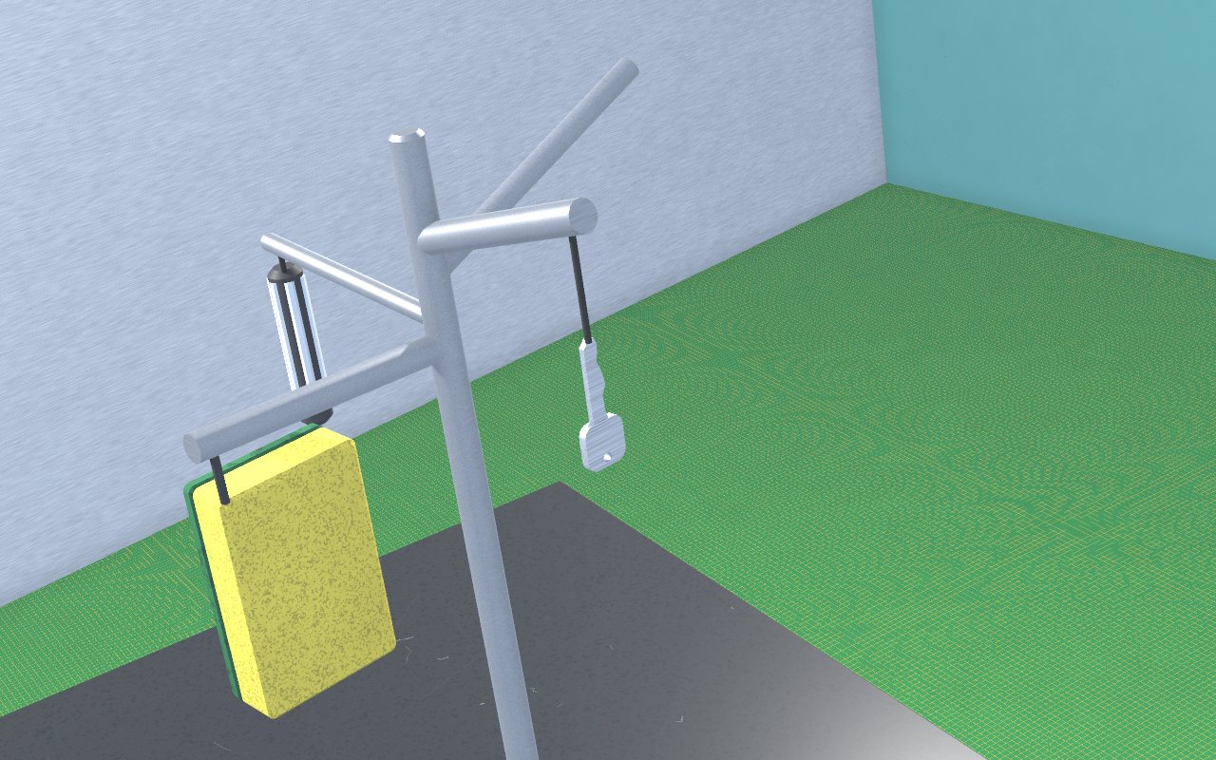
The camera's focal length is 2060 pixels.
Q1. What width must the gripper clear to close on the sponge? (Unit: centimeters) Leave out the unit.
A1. 7

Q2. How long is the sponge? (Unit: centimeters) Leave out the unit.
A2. 10

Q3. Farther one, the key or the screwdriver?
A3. screwdriver

